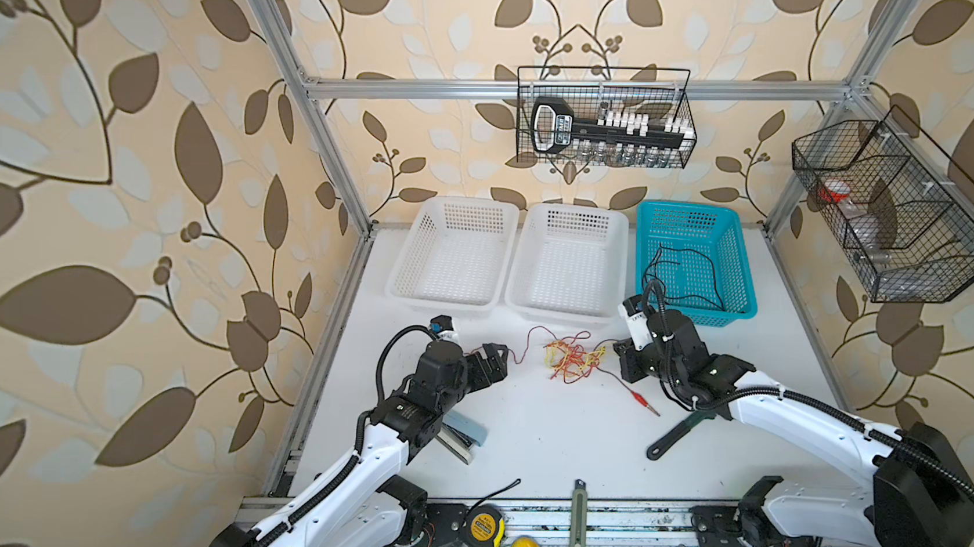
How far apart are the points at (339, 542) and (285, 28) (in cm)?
92.5
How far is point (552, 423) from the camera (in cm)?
88.5
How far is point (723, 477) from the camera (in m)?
0.808
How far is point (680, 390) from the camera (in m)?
0.629
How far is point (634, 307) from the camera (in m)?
0.740
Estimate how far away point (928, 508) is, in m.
0.410
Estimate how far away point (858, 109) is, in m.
0.913
